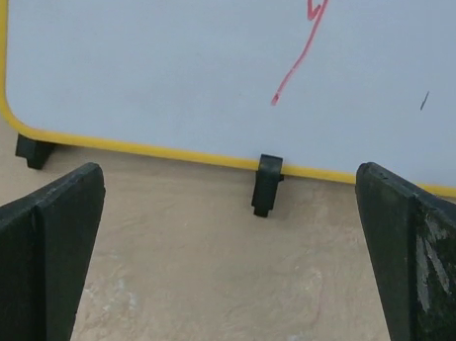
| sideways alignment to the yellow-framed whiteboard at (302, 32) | 3.9 centimetres right |
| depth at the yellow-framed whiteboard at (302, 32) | 23.8 centimetres |
